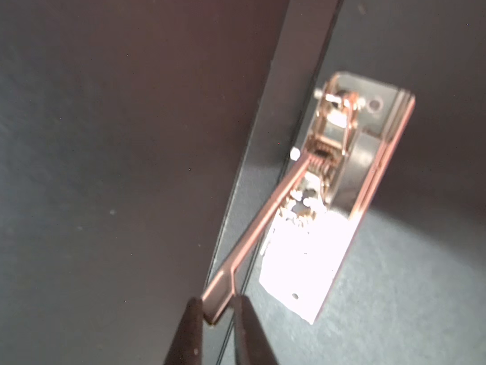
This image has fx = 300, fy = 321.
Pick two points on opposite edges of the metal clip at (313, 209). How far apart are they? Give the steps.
Physical size ≈ 3.3 cm
Opposite edges: (274, 190), (355, 230)
Size in pixels = sqrt((355 - 274)^2 + (230 - 190)^2) = 90 px
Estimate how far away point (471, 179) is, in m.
0.098
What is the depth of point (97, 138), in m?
0.101
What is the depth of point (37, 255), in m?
0.103
